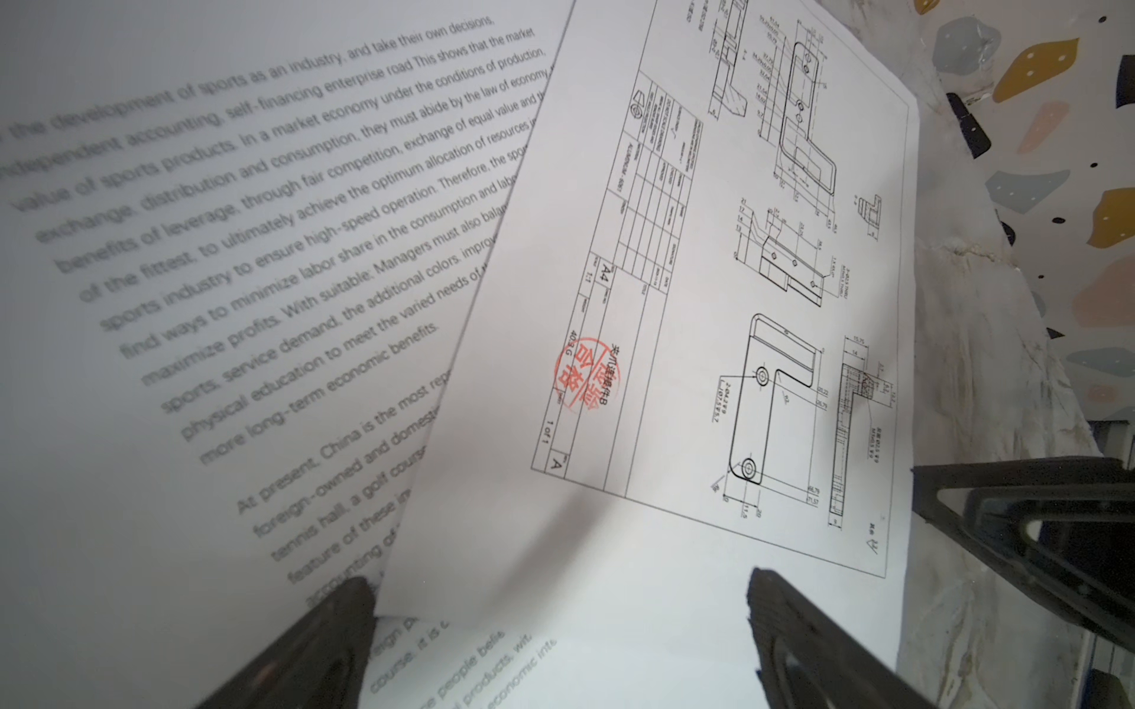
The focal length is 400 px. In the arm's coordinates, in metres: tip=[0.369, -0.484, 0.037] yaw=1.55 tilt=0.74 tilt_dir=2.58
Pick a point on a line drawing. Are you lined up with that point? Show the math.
Line drawing: pixel (774, 249)
Spot straight below the gripper: (526, 578)
Offset right in the image ~ 0.111 m
Offset up in the image ~ 0.109 m
Image right, in the arm's axes = (cos(yaw), sin(yaw)) = (cos(1.55), sin(1.55)) = (0.021, 1.000)
Image up, in the arm's axes = (-sin(yaw), cos(yaw)) = (-1.000, 0.021)
Move = offset right * image right + offset up * image up = 0.111 * (0.021, 1.000) + 0.109 * (-1.000, 0.021) = (-0.107, 0.113) m
Goal = tip + move = (0.369, -0.484) + (-0.107, 0.113) = (0.262, -0.371) m
Length of the move = sqrt((-0.107)**2 + 0.113**2) = 0.156 m
Lined up (within 0.02 m)? 0.156 >= 0.02, so no
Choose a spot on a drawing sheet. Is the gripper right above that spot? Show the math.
Drawing sheet: pixel (671, 434)
Spot straight below the gripper: (526, 578)
Offset right in the image ~ 0.052 m
Offset up in the image ~ 0.037 m
Image right, in the arm's axes = (cos(yaw), sin(yaw)) = (cos(1.55), sin(1.55)) = (0.021, 1.000)
Image up, in the arm's axes = (-sin(yaw), cos(yaw)) = (-1.000, 0.021)
Move = offset right * image right + offset up * image up = 0.052 * (0.021, 1.000) + 0.037 * (-1.000, 0.021) = (-0.036, 0.053) m
Goal = tip + move = (0.369, -0.484) + (-0.036, 0.053) = (0.333, -0.431) m
Length of the move = sqrt((-0.036)**2 + 0.053**2) = 0.064 m
Lined up (within 0.02 m)? 0.064 >= 0.02, so no
